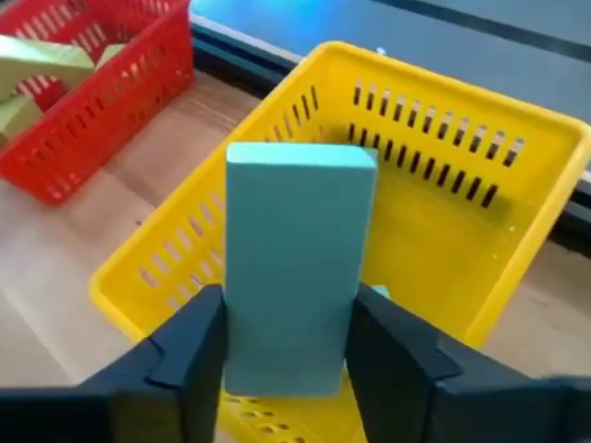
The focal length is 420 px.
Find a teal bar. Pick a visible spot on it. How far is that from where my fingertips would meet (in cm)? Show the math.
Where the fingertips would meet: pixel (284, 301), depth ≈ 10.9 cm
Teal bar: pixel (300, 241), depth ≈ 8.7 cm
Ahead = object depth - fingertip depth = 8.7 - 10.9 = -2.2 cm
Right of the fingertips ≈ 0.1 cm
Down from the fingertips ≈ -1.6 cm
Straight-line distance = sqrt(ahead^2 + right^2 + down^2) = sqrt((-2.2)^2 + 0.1^2 + (-1.6)^2) = 2.7 cm
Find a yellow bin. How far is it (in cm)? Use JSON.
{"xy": [497, 162], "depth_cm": 17.1}
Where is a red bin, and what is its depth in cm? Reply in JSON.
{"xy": [100, 89], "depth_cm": 22.4}
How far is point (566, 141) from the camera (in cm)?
14.8
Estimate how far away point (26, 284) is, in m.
0.224
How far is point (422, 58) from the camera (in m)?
1.386
